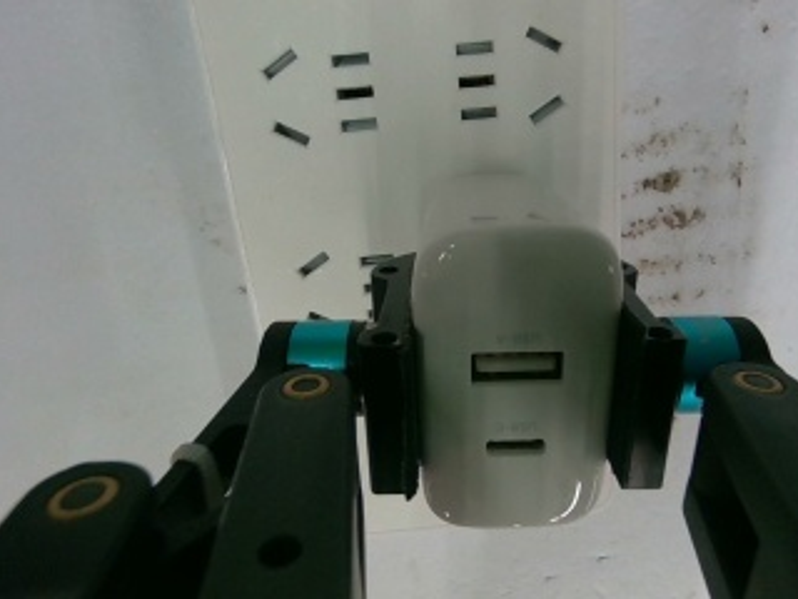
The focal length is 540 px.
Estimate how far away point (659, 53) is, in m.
0.138
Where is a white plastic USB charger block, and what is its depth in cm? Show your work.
Location: (517, 278)
Endpoints: (422, 350), (614, 350)
Span in pixels = 614 - 422 = 192 px
Actual span: about 3.0 cm
Distance from the camera = focal length * actual span / span in pixels = 540 * 3.0 / 192 = 8.4 cm
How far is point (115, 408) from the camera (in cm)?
16.2
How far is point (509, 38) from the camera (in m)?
0.109
